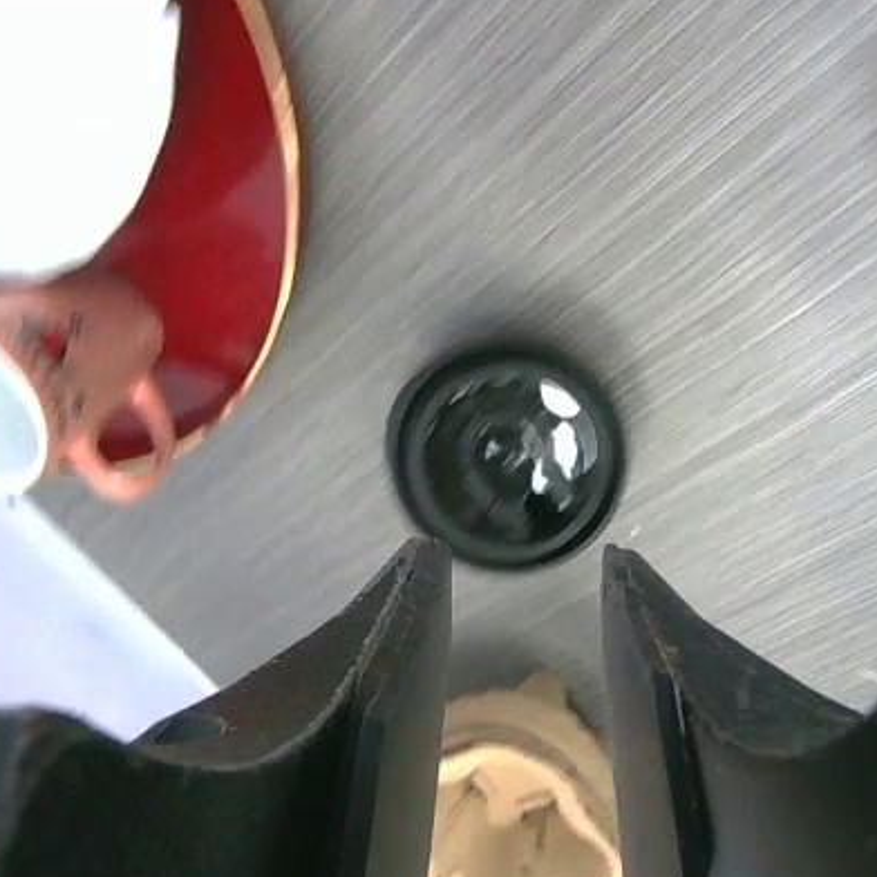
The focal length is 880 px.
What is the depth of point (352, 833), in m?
0.065
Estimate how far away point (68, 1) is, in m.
0.306
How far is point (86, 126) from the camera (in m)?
0.313
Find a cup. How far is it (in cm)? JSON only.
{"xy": [1, 385], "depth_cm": 32.0}
